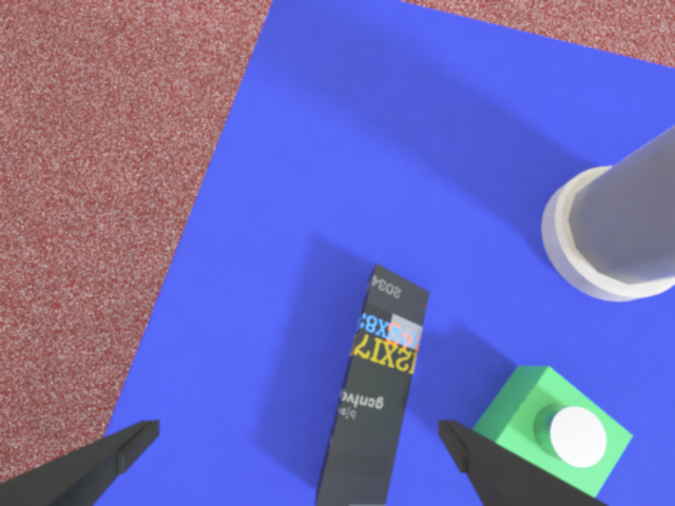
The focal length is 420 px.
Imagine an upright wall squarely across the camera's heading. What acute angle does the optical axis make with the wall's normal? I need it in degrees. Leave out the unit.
74

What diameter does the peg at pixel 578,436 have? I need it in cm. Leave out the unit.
2.7

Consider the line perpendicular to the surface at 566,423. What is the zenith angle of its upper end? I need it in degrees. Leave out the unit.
0

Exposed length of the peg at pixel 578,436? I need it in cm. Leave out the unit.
1.8

